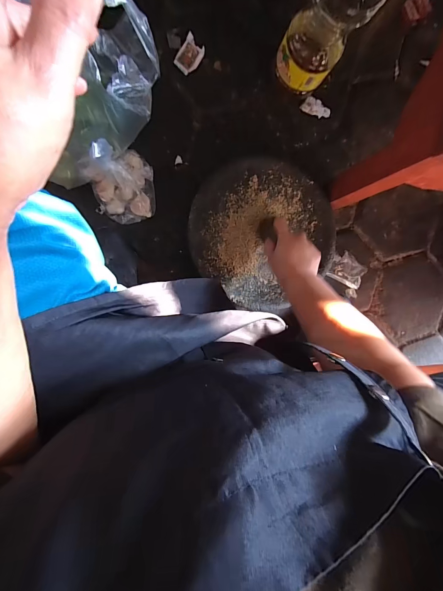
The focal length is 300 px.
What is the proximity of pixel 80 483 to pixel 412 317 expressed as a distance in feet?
2.606

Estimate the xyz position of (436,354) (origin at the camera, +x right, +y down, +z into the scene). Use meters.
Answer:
(0.542, 0.148, 0.751)

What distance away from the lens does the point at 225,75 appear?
0.623 m

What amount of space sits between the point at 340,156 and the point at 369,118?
10.3cm

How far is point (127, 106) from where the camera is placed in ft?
1.460

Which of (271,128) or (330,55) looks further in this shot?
(271,128)

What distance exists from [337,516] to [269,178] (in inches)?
22.47

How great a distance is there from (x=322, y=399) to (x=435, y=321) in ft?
2.411

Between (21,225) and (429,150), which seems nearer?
(21,225)

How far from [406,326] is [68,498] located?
0.785m

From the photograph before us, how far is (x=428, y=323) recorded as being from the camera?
744 millimetres

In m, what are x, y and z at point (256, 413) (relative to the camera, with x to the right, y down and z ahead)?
(0.019, 0.065, 0.164)

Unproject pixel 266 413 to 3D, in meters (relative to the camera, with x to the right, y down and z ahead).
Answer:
(0.025, 0.065, 0.165)

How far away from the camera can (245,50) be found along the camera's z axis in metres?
0.619

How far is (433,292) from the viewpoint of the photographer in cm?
73.9

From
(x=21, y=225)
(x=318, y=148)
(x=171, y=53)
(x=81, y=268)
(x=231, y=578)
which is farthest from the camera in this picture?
(x=318, y=148)

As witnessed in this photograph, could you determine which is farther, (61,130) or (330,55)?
(330,55)

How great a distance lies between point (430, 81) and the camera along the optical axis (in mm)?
392

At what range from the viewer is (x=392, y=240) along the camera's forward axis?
2.322ft

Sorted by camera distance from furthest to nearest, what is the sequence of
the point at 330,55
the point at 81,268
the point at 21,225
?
1. the point at 330,55
2. the point at 81,268
3. the point at 21,225

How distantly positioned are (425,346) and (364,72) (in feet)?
2.156

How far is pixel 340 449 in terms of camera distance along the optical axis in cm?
17.4

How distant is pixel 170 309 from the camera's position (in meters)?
0.401
